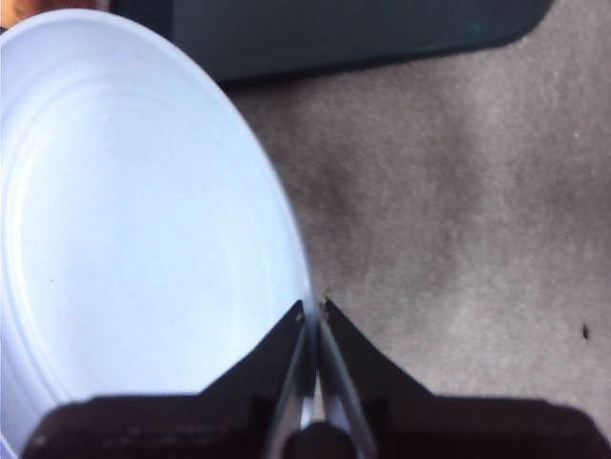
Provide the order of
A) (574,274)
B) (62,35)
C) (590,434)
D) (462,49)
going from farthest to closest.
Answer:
(462,49) > (574,274) > (62,35) > (590,434)

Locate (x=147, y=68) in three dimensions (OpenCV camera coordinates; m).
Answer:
(-0.056, -0.054, 0.147)

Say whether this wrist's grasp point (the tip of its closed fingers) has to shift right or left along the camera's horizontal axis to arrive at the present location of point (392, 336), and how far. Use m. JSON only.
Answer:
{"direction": "right", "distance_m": 0.038}

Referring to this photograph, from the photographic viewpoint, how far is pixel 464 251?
0.652 ft

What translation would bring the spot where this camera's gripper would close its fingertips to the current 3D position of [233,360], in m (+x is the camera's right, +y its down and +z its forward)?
(-0.031, 0.020, 0.038)

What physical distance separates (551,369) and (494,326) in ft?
0.089

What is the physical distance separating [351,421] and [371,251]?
141mm

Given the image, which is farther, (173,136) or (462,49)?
(462,49)

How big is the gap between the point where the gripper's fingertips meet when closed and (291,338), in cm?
2.2

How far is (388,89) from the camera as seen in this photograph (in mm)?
219

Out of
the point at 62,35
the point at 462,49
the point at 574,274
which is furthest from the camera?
the point at 462,49

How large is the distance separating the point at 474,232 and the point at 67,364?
7.64 inches

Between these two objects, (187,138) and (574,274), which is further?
(574,274)

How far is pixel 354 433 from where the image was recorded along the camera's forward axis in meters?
0.078

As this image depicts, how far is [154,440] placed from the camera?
2.09 inches

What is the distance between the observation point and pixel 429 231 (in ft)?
0.676

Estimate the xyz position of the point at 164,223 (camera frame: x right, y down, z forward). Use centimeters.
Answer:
(-5.7, -0.2, 16.6)

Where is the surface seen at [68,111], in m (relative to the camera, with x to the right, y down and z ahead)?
(-0.095, -0.046, 0.169)

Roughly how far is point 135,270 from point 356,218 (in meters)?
0.108

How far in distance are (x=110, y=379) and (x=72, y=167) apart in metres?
0.092

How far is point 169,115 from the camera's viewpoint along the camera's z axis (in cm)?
15.2

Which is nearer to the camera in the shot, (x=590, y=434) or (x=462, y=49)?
(x=590, y=434)

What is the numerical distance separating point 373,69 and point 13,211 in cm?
18.3

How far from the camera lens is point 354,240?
0.223 metres

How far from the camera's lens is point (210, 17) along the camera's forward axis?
26.3 centimetres

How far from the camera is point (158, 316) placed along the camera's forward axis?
17.4 cm

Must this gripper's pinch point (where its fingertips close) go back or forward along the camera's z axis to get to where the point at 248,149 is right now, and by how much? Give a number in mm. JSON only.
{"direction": "forward", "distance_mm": 21}
